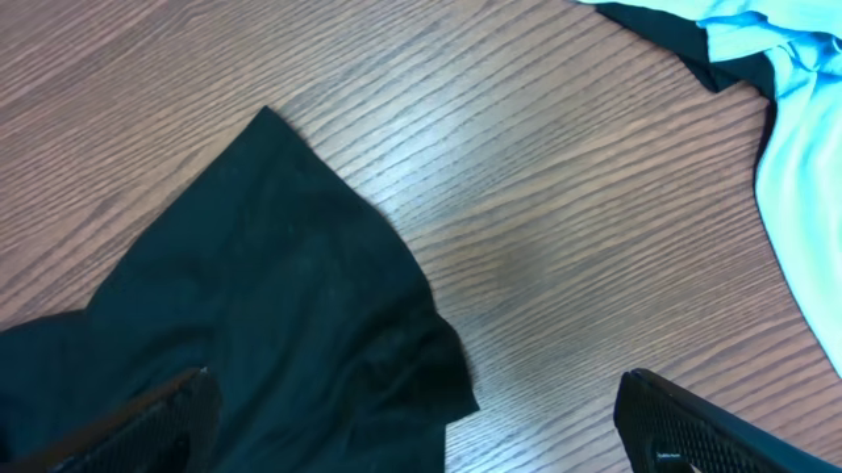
<question>Give me the fingertip distance to the cloth @ (787,30).
a. 318 millimeters
b. 538 millimeters</question>
<answer>a</answer>
<question>Give me the fingertip distance to the black fabric @ (267,289).
a. 238 millimeters
b. 590 millimeters
c. 375 millimeters</question>
<answer>a</answer>
